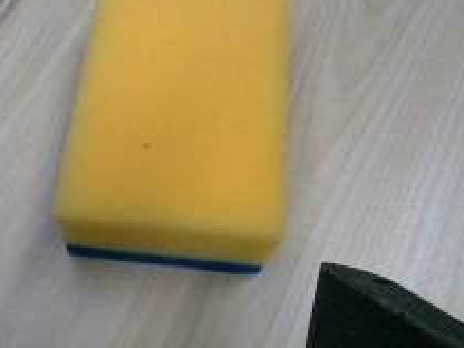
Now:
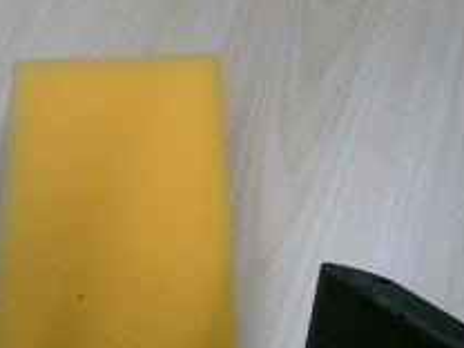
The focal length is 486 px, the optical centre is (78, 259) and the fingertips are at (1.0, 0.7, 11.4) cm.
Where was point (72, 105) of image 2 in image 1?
[152, 0]
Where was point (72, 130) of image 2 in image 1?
[151, 19]
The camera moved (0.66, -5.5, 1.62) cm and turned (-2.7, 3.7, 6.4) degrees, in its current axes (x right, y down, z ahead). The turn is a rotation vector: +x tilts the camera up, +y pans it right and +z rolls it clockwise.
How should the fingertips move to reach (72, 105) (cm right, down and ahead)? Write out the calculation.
Same point in image 1: (152, 0)
Lens distortion: small
Without the rotation = (152, 0) rotated by (2.7, -3.7, -6.4) degrees = (91, -34)
Shift in y = -34 − 105 = -139 px
Pixels from centre = -34 − 259 = -293 px
Depth = (focal length × move down − pixels from centre × move ahead) / shift = (486 × (-5.5) − (-293) × 1.62) / (-139) = (-2673 − (-474.66)) / (-139) = -2198.34 / (-139) = 15.8 cm
Right of the camera = (x − centre x) × depth / focal length = (72 − 78) × 15.8 / 486 = -0.2 cm
Down from the camera = (y − centre y) × depth / focal length = (105 − 259) × 15.8 / 486 = -5.0 cm
Offset = (right, down, depth) − fingertips = (-0.2, -5.0, 15.8) − (1.0, 0.7, 11.4) = (-1.2, -5.7, 4.4) cm
Between the fingers? no
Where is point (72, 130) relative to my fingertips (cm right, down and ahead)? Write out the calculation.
Same point in image 1: (151, 19)
Lens distortion: small
Without the rotation = (151, 19) rotated by (2.7, -3.7, -6.4) degrees = (92, -14)
Shift in y = -14 − 130 = -144 px
Pixels from centre = -14 − 259 = -273 px
Depth = (focal length × move down − pixels from centre × move ahead) / shift = (486 × (-5.5) − (-273) × 1.62) / (-144) = (-2673 − (-442.26)) / (-144) = -2230.74 / (-144) = 15.5 cm
Right of the camera = (x − centre x) × depth / focal length = (72 − 78) × 15.5 / 486 = -0.2 cm
Down from the camera = (y − centre y) × depth / focal length = (130 − 259) × 15.5 / 486 = -4.1 cm
Offset = (right, down, depth) − fingertips = (-0.2, -4.1, 15.5) − (1.0, 0.7, 11.4) = (-1.2, -4.8, 4.1) cm
Between the fingers? no
